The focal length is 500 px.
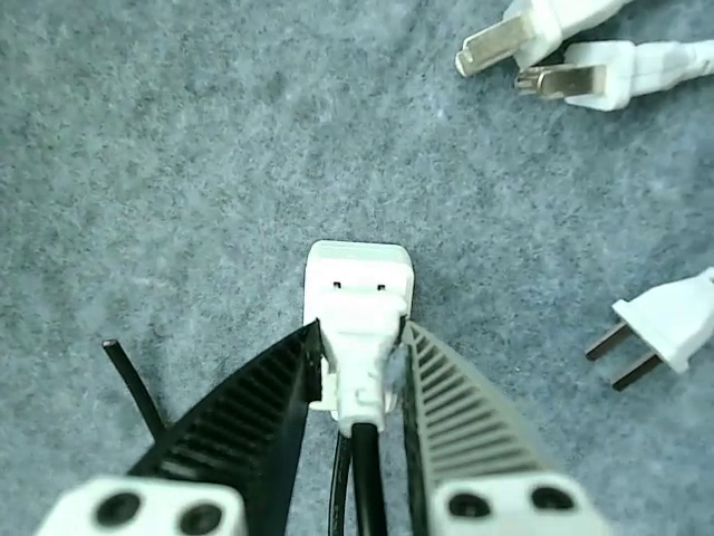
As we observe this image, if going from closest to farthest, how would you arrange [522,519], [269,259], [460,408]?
[522,519]
[460,408]
[269,259]

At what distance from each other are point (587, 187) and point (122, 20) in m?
0.133

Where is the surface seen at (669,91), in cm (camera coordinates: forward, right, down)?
(13.1, 8.1, -4.6)

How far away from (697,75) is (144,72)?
0.141m

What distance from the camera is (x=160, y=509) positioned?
72mm

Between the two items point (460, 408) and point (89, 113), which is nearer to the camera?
point (460, 408)

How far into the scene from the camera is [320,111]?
137 mm

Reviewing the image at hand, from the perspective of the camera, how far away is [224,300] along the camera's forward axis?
0.523 feet

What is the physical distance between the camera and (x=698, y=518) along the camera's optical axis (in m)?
0.180

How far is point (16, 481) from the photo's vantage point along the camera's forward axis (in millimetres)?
193

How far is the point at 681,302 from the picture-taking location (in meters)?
0.138

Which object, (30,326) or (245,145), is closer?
(245,145)

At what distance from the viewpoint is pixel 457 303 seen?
0.510 feet

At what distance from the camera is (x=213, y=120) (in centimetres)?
14.0

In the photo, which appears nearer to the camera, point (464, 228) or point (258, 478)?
point (258, 478)

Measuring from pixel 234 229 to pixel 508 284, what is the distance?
8.4 centimetres

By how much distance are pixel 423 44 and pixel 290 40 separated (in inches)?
1.36

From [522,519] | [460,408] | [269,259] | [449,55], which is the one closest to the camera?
[522,519]

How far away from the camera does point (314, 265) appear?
5.37 inches

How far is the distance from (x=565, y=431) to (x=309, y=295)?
3.95 inches

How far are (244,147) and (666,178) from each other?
11.7cm

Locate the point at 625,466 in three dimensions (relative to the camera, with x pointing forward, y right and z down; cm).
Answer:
(17.3, 9.2, 6.8)

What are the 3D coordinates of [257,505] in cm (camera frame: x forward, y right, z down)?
(7.9, -1.5, 3.7)
